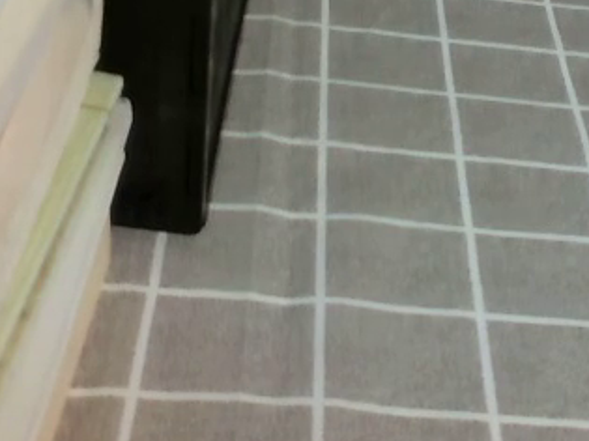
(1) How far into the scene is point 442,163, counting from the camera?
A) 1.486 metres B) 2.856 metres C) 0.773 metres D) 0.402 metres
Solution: D
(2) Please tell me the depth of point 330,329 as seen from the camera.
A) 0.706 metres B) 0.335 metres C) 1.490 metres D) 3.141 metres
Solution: B
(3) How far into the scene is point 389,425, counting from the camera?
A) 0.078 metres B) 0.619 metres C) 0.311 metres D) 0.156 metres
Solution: C
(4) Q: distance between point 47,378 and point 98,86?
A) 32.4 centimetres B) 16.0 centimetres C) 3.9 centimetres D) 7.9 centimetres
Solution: D
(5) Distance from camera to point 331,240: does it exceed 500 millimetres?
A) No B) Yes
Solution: A
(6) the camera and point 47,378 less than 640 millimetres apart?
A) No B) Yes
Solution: B
